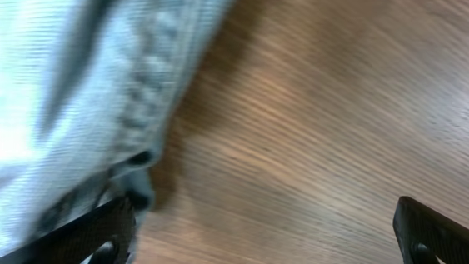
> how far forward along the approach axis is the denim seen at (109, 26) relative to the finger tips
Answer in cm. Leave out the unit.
2.2
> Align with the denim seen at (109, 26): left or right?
left
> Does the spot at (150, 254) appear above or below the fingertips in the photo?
below
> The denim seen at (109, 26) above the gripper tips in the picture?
yes
